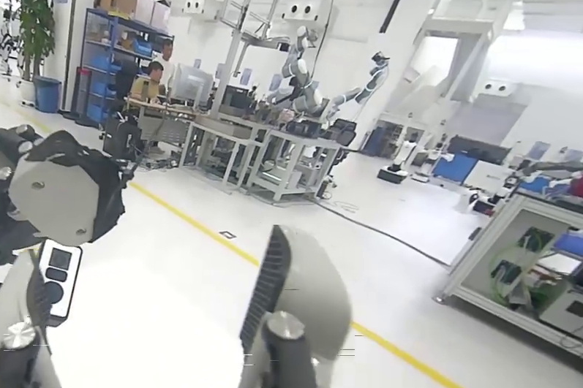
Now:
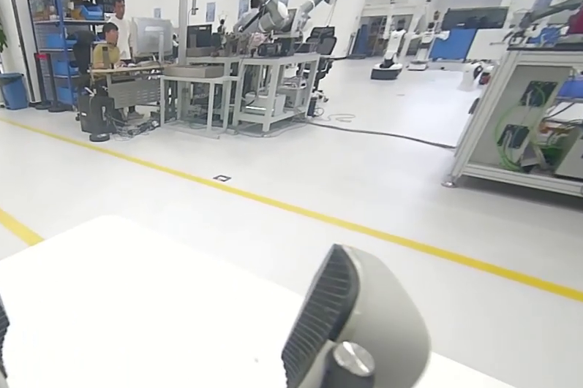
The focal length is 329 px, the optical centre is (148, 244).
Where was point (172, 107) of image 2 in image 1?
[194, 152]
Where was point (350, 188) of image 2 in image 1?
[345, 277]
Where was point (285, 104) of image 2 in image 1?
[299, 181]
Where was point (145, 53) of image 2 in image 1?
[181, 97]
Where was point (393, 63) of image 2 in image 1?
[399, 169]
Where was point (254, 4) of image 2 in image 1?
[291, 83]
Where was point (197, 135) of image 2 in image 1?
[212, 186]
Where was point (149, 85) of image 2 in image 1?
[177, 127]
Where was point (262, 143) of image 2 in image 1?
[271, 210]
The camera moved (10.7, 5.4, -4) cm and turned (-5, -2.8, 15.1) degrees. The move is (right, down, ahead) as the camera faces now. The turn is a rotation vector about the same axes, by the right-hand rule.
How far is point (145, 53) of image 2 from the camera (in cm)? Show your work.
Same point in image 1: (181, 97)
Lens distortion: small
Corrected for the turn = (181, 97) rotated by (5, 2.8, -15.1) degrees = (154, 55)
Shift in x = 154 - 145 = 9 px, too small to triangulate
Depth ≈ 417.5 cm
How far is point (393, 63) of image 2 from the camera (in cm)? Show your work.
Same point in image 1: (399, 169)
Lens distortion: small
Corrected for the turn = (399, 169) rotated by (5, 2.8, -15.1) degrees = (400, 64)
Shift in x = 400 - 393 = 7 px, too small to triangulate
Depth ≈ 568.5 cm
